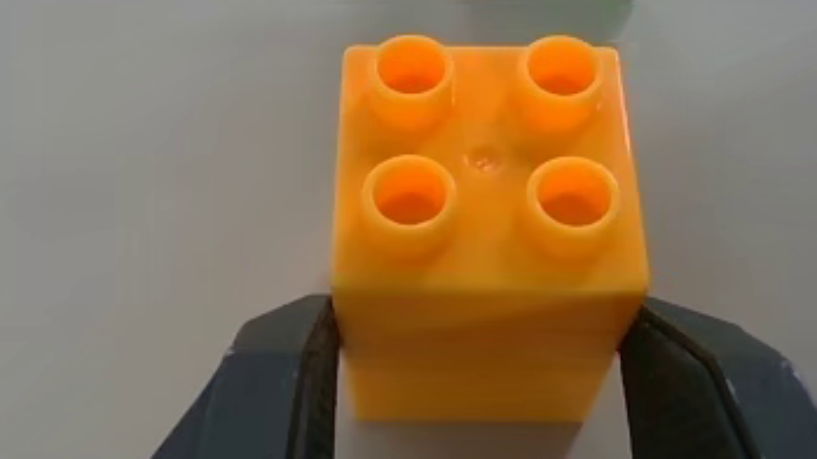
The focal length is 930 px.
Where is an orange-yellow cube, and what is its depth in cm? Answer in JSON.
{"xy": [492, 218], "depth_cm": 9.4}
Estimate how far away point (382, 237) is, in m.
0.09
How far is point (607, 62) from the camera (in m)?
0.10
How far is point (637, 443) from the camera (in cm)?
10.0
